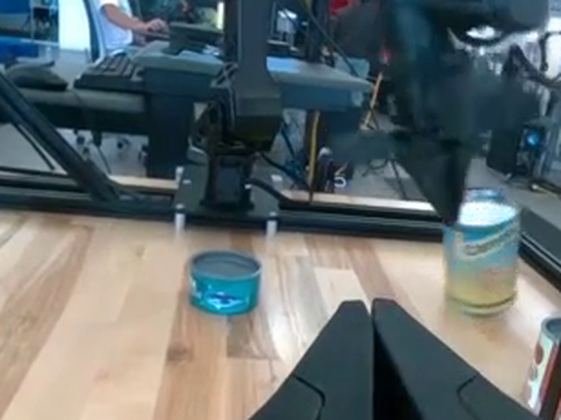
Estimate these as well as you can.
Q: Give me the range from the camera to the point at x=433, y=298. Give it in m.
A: Roughly 0.58 meters.
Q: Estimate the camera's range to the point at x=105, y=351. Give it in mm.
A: I'd say 436 millimeters.
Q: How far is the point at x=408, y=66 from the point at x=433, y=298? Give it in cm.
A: 24 centimeters
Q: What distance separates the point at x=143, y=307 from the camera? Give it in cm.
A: It's 51 centimeters away.
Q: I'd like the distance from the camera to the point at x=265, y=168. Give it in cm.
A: Around 75 centimeters.
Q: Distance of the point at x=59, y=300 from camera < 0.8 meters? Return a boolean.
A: True
